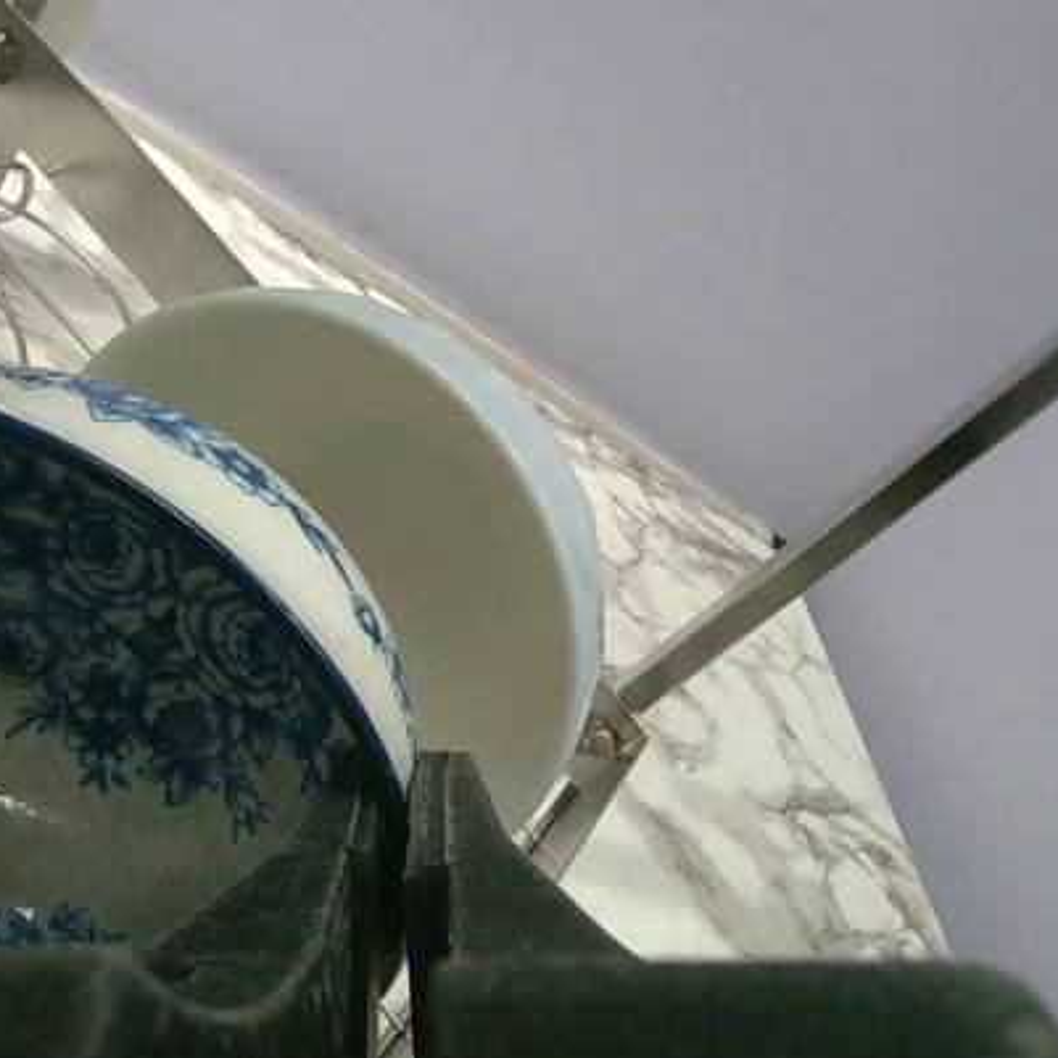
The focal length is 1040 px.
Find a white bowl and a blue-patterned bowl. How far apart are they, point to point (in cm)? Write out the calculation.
White bowl: pixel (410, 441), depth ≈ 17.5 cm
Blue-patterned bowl: pixel (17, 581), depth ≈ 16.8 cm
Offset in the image plane ≈ 6.8 cm
Depth offset = 17.5 − 16.8 = 0.7 cm
Total distance = √(offset in the image plane² + depth offset²) = √(6.8² + 0.7²) = 6.8 cm
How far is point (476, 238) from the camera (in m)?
0.554
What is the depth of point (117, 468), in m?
0.110
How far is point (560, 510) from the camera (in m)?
0.171
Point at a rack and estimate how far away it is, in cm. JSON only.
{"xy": [30, 106], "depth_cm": 29.8}
